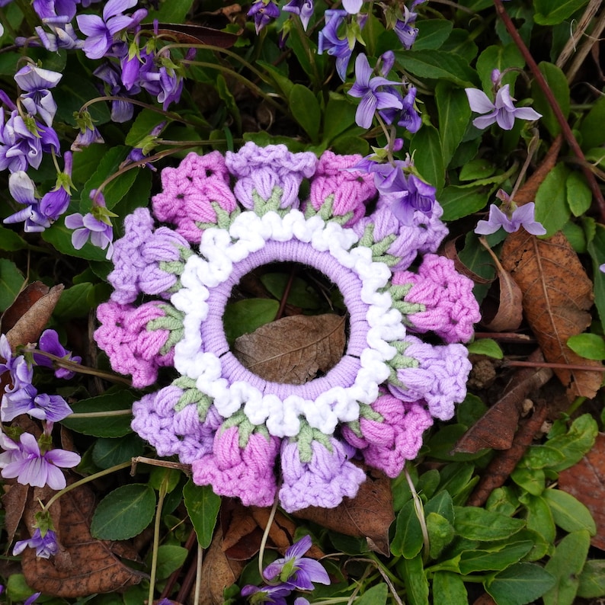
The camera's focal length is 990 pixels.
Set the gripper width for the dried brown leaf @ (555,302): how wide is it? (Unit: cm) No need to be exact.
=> about 2 cm
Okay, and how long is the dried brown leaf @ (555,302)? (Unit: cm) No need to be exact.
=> about 5 cm
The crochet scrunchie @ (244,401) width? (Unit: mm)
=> about 102 mm
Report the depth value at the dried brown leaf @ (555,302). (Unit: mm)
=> about 303 mm
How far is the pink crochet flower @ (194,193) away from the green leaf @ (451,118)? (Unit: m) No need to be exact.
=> about 0.08 m
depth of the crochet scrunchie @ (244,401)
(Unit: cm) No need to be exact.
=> about 28 cm
